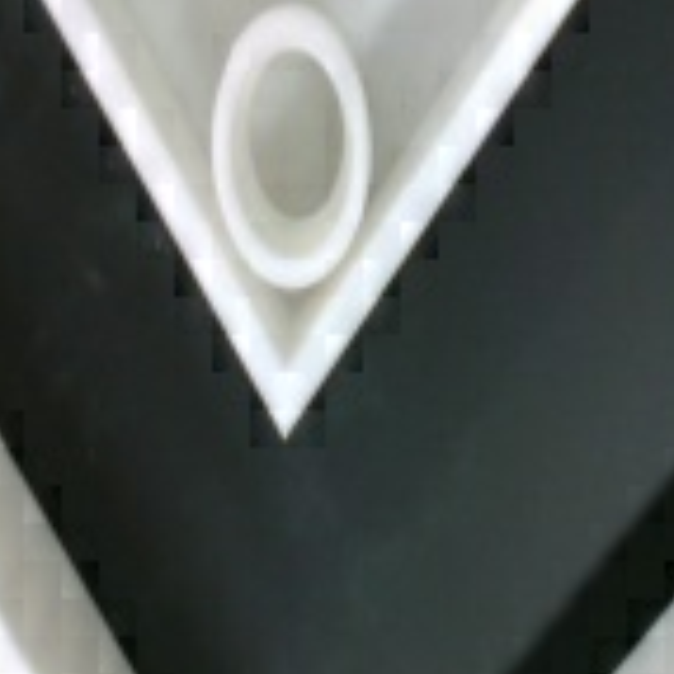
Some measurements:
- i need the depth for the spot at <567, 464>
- 19.3 centimetres.
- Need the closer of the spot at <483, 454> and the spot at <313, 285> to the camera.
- The spot at <313, 285>.
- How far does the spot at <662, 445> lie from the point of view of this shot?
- 19.3 centimetres.
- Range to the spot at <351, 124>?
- 15.8 centimetres.
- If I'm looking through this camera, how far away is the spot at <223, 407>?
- 19.0 centimetres.
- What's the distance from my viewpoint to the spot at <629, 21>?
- 17.7 centimetres.
